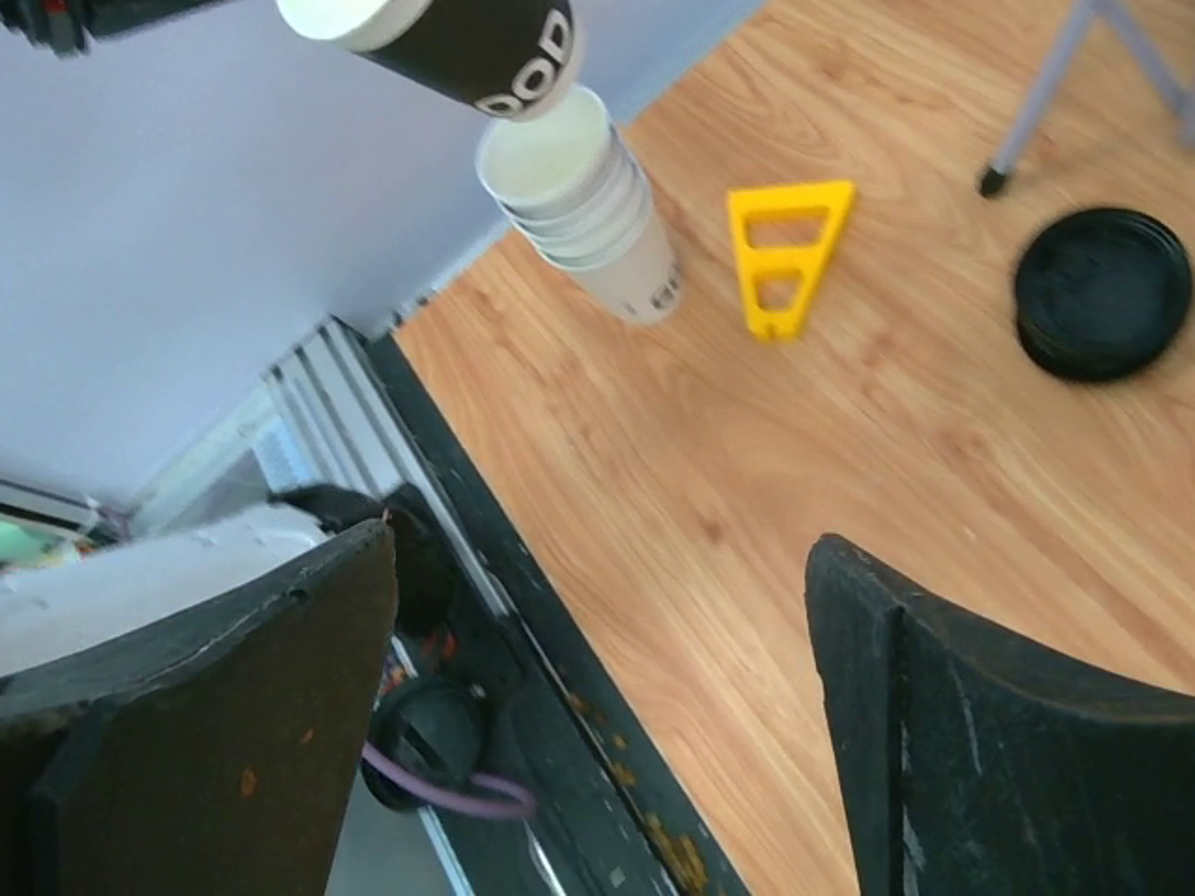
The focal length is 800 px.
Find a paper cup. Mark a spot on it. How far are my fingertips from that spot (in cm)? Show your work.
Where the fingertips would meet: at (598, 540), depth ≈ 14.9 cm
Paper cup: at (542, 159), depth ≈ 48.1 cm
Ahead = object depth − fingertip depth = 48.1 − 14.9 = 33.2 cm
Right of the fingertips ≈ -4.7 cm
Down from the fingertips ≈ -18.9 cm
Straight-line distance = √(ahead² + right² + down²) = √(33.2² + (-4.7)² + (-18.9)²) = 38.5 cm
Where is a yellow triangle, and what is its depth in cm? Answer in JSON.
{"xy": [800, 200], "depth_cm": 59.7}
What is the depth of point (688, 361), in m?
0.603
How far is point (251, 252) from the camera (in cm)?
67.1
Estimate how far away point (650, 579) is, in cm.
55.3
